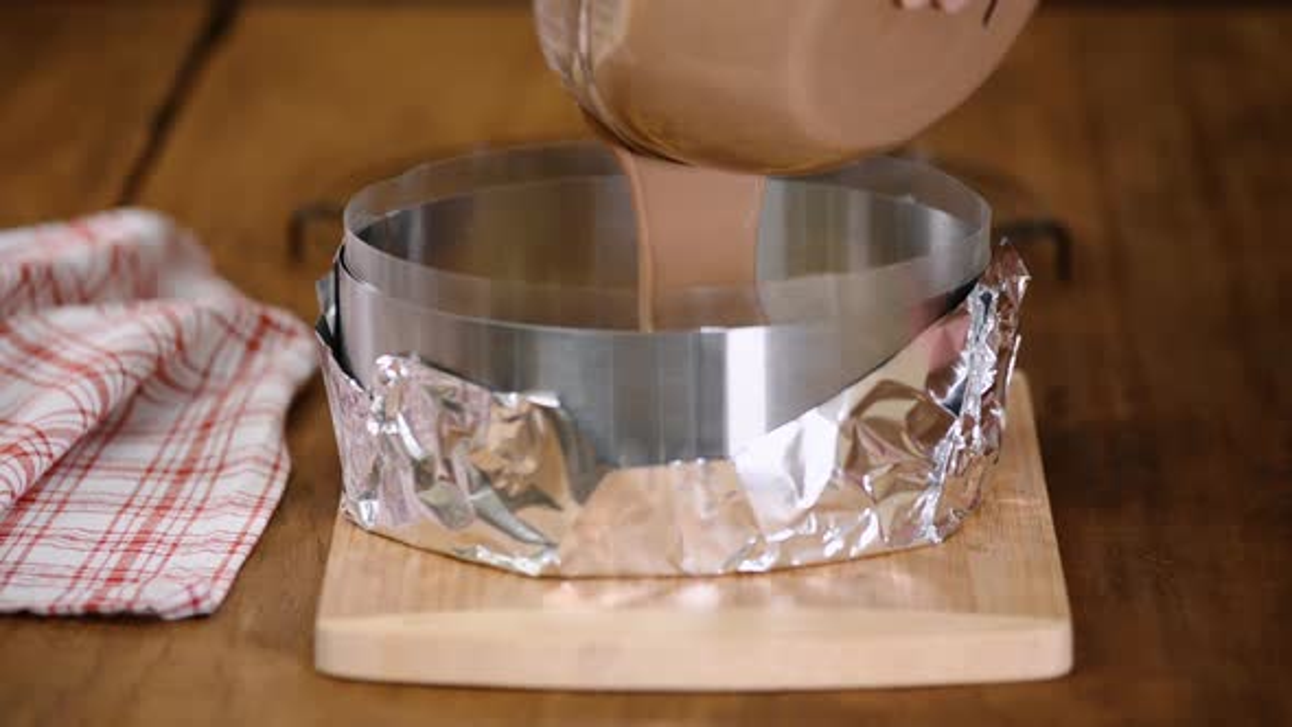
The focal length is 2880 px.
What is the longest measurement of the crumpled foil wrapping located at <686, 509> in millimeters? 213mm.
